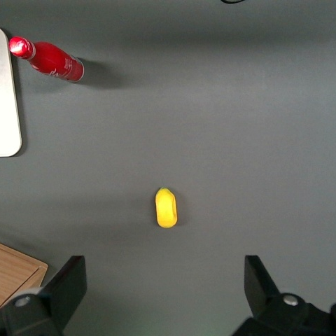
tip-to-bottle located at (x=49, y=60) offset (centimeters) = left by 19.6, up by 18.7 and forward by 29.2
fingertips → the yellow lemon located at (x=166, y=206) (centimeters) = 40.5
